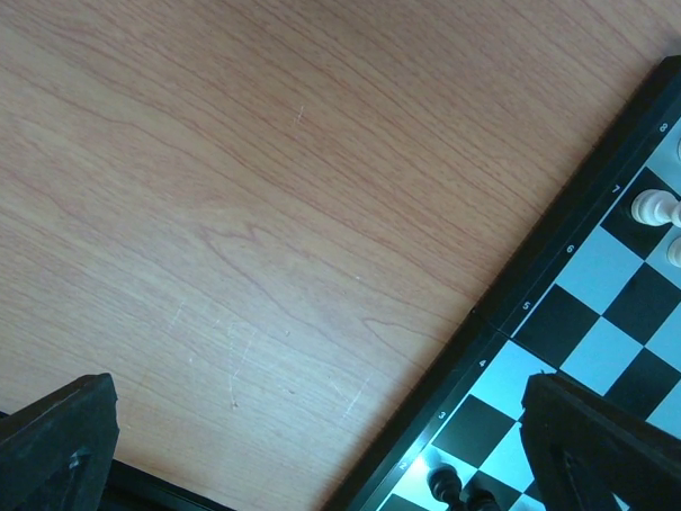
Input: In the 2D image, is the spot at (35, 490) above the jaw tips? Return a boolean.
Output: False
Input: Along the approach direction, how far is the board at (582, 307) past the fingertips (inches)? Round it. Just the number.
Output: 4
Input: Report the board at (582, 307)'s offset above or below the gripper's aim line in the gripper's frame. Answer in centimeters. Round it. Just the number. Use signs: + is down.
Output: 4
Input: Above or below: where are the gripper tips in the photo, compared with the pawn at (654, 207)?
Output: Below
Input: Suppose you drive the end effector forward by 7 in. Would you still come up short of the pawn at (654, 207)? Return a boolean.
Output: False
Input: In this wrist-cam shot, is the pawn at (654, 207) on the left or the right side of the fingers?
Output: right
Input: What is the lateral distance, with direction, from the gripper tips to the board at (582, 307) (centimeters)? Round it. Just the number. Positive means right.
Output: 12
